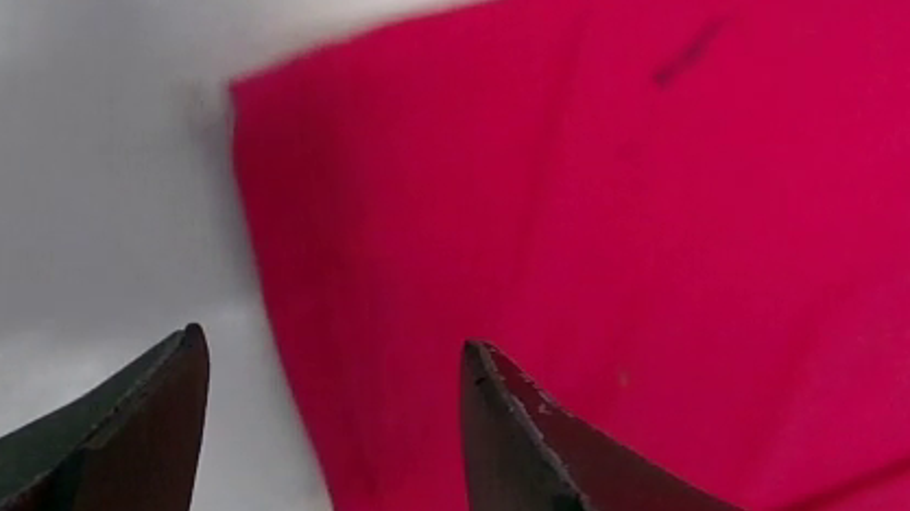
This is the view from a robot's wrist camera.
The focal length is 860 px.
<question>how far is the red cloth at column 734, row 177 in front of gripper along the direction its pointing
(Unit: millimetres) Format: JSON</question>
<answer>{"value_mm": 80}</answer>
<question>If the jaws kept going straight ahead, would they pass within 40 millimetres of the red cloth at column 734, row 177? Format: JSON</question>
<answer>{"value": false}</answer>
